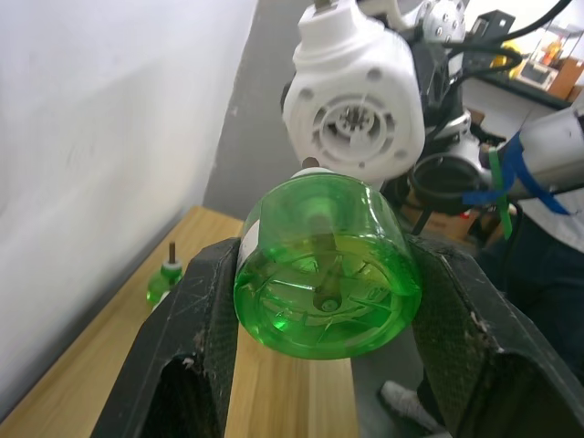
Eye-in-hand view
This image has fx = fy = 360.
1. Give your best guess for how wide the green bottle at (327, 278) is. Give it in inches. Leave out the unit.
1.6
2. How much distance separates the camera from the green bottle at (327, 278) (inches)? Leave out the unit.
3.2
